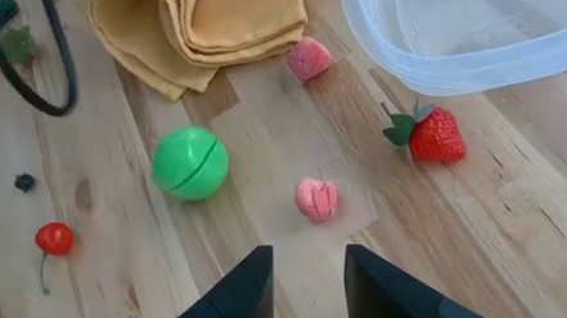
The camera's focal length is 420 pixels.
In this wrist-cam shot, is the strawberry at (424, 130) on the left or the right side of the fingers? right
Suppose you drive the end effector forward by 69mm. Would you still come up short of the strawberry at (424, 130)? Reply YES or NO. YES
